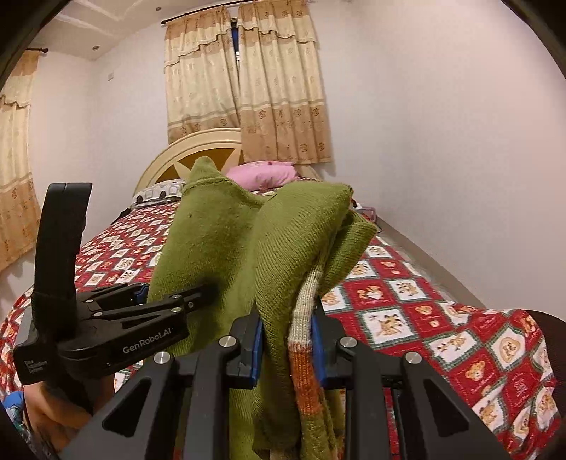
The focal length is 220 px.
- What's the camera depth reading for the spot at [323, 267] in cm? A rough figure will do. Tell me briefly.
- Depth: 11 cm.
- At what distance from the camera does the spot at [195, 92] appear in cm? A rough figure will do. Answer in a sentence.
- Its depth is about 151 cm.
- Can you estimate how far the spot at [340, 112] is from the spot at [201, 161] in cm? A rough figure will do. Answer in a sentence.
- The distance is about 198 cm.
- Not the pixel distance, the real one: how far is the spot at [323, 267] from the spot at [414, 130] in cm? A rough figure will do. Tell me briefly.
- About 165 cm apart.
